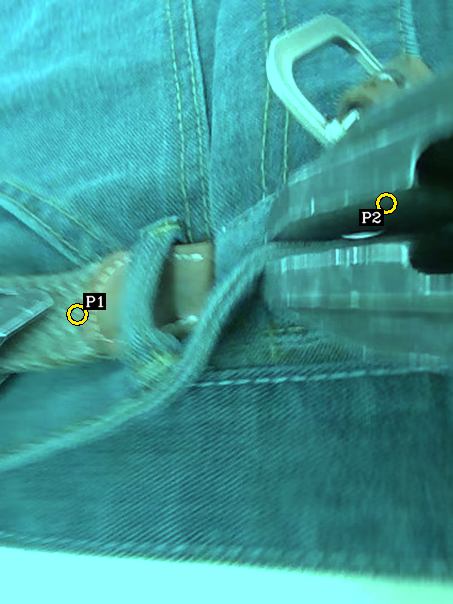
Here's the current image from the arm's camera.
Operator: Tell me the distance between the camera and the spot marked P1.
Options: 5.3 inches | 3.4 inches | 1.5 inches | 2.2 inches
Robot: 5.3 inches
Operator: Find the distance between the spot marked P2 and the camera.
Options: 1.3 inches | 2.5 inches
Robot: 2.5 inches
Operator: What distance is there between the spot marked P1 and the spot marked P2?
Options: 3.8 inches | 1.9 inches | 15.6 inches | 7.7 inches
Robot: 3.8 inches
